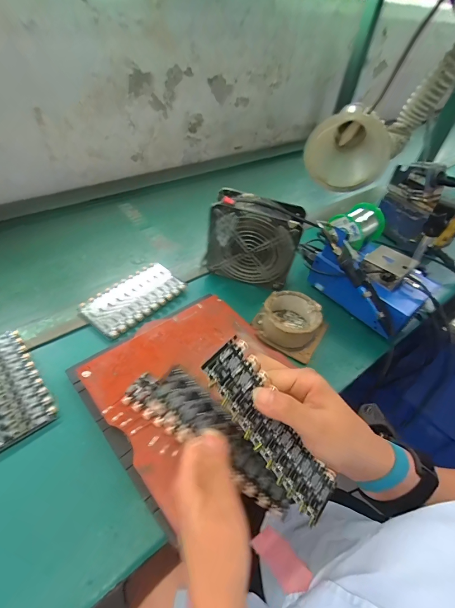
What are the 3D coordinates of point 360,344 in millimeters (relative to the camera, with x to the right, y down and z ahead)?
(223, 67, 523)

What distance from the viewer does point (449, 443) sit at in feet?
3.092

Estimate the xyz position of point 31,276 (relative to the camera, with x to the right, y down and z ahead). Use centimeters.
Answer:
(-35.1, -4.9, 55.7)

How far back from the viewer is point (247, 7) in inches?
32.34

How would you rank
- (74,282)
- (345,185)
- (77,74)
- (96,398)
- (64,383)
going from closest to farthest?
(96,398), (64,383), (74,282), (77,74), (345,185)

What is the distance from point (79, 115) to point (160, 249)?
370mm

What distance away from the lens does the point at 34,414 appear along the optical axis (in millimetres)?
380

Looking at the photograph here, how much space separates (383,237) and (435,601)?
2.260 ft

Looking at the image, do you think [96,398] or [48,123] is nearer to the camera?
[96,398]

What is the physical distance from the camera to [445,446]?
952mm

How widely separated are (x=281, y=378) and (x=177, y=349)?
19.5cm

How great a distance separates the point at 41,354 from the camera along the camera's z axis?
430 millimetres

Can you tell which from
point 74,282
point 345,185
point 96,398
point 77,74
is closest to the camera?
point 96,398

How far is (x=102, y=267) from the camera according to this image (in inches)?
23.10

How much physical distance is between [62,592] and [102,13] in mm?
911

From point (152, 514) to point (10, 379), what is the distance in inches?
9.85

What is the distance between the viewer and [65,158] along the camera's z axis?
745mm

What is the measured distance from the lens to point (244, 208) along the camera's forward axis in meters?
0.479

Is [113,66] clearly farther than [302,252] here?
Yes

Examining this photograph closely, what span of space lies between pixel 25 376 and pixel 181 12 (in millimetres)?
811

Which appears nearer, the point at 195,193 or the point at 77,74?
the point at 77,74

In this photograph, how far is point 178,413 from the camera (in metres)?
0.269

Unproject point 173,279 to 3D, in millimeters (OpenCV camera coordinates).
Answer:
(-97, -45, 557)
